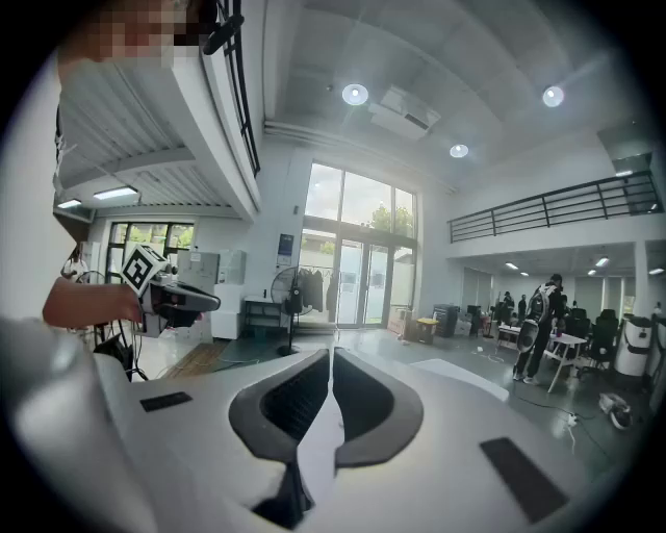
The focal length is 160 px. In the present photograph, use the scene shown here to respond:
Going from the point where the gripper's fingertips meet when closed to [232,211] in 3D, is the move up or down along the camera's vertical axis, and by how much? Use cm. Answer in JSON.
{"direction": "up", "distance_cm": 132.4}

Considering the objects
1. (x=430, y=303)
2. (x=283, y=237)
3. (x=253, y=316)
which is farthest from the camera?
(x=430, y=303)

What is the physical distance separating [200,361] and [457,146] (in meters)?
7.350

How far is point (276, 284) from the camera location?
3.173m

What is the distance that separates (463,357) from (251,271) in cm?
489.5

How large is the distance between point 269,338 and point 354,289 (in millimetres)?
2416

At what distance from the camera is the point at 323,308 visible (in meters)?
3.551

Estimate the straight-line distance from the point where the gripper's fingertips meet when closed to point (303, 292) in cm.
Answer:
312.0

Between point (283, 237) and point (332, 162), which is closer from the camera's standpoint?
point (283, 237)

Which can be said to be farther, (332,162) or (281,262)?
(332,162)

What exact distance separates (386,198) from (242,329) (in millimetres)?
5322

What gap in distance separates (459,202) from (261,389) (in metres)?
6.846

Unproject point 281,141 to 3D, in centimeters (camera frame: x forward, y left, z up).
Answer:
(342.8, 138.2, 353.3)

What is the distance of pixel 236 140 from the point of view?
130.8 centimetres

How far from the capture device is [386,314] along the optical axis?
443.6 cm

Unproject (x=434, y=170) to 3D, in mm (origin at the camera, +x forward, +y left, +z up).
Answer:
(4321, -3561, 3503)

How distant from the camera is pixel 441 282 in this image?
187.35 inches

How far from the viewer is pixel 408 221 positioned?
487.5 centimetres

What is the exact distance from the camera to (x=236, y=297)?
258.8 cm

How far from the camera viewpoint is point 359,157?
4.008m

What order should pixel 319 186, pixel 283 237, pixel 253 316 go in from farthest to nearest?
1. pixel 319 186
2. pixel 283 237
3. pixel 253 316

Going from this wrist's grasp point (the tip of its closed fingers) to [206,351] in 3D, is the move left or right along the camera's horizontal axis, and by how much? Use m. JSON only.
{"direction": "left", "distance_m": 2.063}

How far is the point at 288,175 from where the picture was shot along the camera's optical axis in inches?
136.50

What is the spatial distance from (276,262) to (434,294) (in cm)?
490.7

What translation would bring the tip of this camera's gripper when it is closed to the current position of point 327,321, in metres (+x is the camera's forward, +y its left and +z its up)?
(3.754, 0.119, -1.233)

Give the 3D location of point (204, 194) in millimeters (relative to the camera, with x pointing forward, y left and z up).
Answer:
(2231, 2351, 1410)

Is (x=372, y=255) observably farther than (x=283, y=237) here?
Yes
